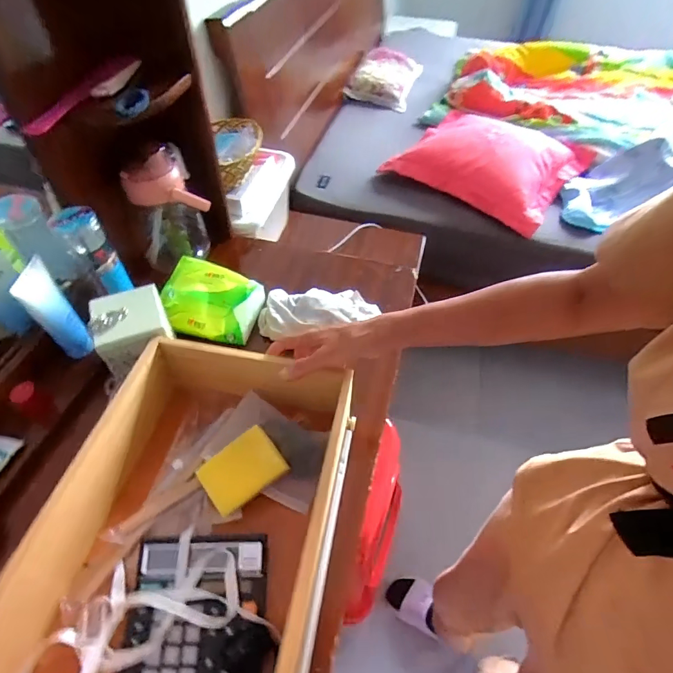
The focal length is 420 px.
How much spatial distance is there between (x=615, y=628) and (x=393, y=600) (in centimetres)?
90.8

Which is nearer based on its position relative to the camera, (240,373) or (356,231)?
(240,373)

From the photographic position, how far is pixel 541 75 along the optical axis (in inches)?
70.40

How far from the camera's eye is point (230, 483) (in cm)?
45.1

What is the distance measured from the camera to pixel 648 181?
3.882ft

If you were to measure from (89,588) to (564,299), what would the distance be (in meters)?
0.547

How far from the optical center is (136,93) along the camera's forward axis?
50.1 centimetres

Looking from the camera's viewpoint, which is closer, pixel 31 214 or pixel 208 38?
pixel 31 214

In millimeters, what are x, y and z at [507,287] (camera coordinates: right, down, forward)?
(171, -49, 419)

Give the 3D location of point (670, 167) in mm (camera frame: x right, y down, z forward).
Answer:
(923, -466, 1160)

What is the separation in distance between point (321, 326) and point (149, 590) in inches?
14.44

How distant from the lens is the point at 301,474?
49.5 centimetres

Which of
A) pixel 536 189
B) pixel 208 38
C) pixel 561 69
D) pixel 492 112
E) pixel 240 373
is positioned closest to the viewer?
pixel 240 373

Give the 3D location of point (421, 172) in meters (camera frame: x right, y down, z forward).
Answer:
(0.248, -0.476, 1.216)

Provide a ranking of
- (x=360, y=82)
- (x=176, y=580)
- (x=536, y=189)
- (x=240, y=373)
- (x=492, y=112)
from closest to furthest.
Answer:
1. (x=176, y=580)
2. (x=240, y=373)
3. (x=536, y=189)
4. (x=492, y=112)
5. (x=360, y=82)

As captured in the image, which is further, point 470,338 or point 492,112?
point 492,112

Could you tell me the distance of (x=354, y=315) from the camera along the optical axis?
0.627m

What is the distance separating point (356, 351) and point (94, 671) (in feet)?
1.225

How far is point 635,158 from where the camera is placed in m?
1.205

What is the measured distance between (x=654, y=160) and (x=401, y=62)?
1.183 m

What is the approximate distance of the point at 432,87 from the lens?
1.878 m

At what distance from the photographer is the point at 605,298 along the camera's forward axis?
38.2cm

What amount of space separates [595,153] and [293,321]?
1.282 meters
